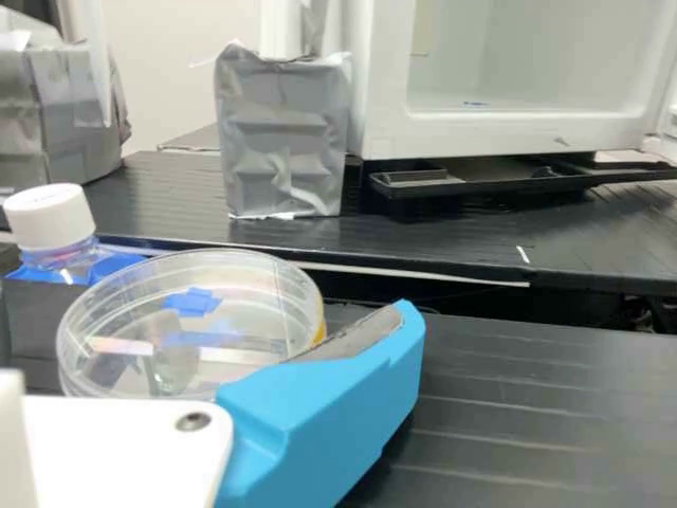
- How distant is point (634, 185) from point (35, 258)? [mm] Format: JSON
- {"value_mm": 508}
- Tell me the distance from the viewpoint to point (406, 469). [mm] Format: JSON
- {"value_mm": 134}
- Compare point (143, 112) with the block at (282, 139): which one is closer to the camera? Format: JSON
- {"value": "block at (282, 139)"}
